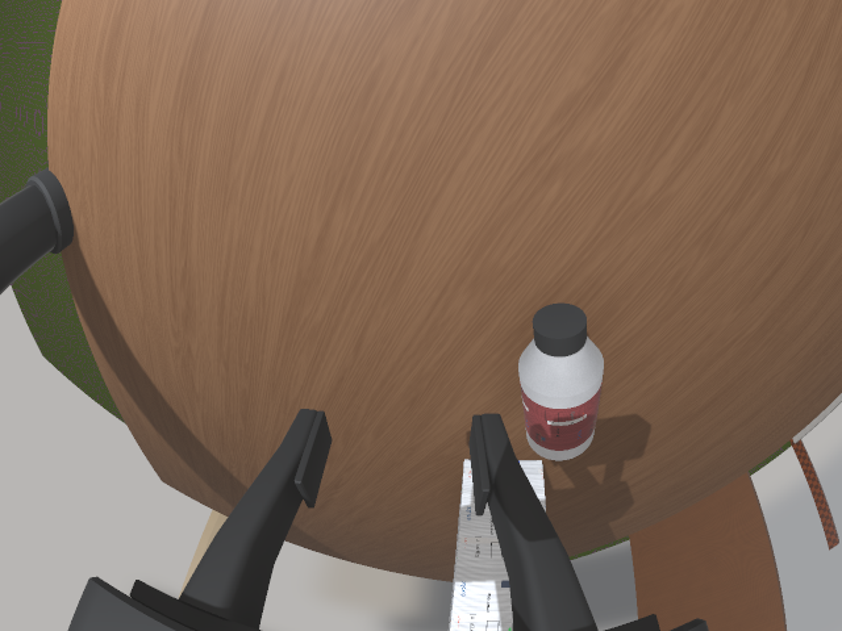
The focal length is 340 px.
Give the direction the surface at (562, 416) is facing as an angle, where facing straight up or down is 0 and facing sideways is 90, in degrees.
7
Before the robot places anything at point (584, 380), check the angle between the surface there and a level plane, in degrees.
40
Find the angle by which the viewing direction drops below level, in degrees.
52
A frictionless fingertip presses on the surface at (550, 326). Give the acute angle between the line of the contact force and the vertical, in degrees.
90
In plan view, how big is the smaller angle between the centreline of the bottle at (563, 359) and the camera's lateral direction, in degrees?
73
